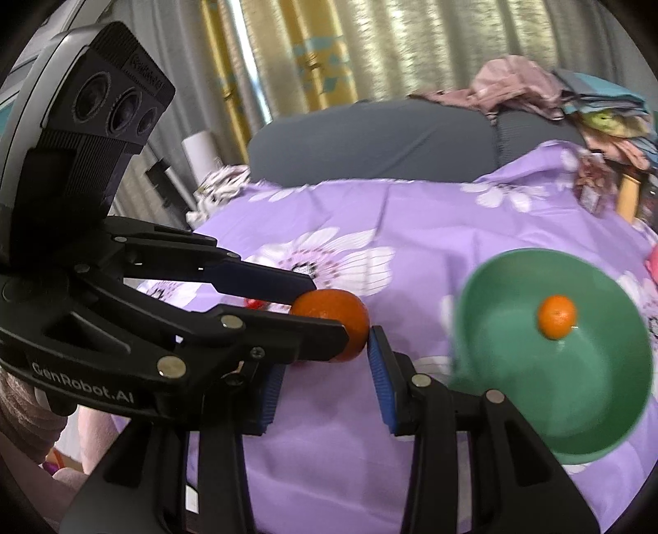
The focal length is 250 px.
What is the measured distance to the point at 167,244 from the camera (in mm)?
106

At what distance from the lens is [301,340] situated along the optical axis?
0.087 m

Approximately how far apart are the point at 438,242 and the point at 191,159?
1.272 meters

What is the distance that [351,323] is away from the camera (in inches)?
4.35

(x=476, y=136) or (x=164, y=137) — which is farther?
(x=164, y=137)

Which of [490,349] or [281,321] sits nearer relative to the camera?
[281,321]

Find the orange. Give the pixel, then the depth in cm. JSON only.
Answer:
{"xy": [343, 307], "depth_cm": 11.4}

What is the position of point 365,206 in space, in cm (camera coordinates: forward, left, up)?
(48.5, -6.9, 12.2)

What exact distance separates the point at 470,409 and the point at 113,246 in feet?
0.509

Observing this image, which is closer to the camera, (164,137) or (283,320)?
(283,320)

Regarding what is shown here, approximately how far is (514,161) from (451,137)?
0.561ft

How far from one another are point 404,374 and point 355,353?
35 millimetres

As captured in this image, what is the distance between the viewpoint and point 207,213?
2.645 feet

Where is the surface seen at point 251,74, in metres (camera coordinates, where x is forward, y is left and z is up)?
(0.874, 0.366, 0.903)

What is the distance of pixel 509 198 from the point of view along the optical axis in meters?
0.380

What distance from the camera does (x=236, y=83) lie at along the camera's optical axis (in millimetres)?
920

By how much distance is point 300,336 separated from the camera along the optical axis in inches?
3.40

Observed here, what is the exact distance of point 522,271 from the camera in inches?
7.93
